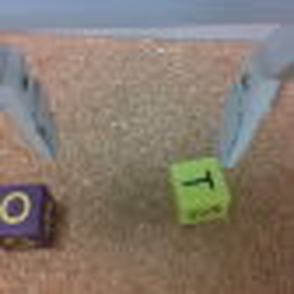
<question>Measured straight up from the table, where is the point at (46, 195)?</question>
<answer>Roughly 2.8 cm.</answer>
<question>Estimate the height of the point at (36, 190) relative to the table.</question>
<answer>Roughly 3.6 cm.</answer>
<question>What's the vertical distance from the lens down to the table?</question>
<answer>Roughly 26.6 cm.</answer>
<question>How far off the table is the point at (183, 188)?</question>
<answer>Roughly 3.3 cm.</answer>
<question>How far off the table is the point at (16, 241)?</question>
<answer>Roughly 2.1 cm.</answer>
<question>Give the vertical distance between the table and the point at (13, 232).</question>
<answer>Roughly 3.5 cm.</answer>
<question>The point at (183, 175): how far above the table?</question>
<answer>Roughly 3.3 cm.</answer>
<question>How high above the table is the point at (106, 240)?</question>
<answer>Roughly 0.0 cm.</answer>
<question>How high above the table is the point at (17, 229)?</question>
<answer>Roughly 3.5 cm.</answer>
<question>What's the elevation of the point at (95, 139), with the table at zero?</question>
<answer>Roughly 0.0 cm.</answer>
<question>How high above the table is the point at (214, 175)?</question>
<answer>Roughly 3.4 cm.</answer>
